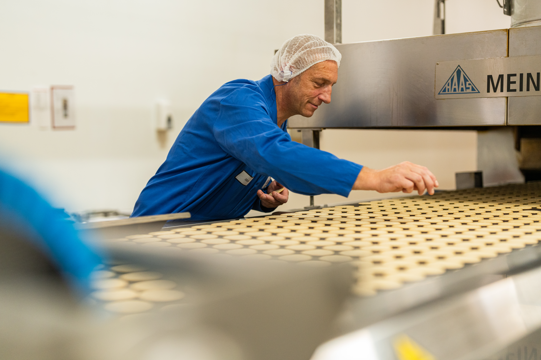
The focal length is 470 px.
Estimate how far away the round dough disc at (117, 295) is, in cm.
59.4
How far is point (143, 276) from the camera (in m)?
0.678
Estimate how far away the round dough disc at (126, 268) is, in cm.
71.8
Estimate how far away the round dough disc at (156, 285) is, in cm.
63.2
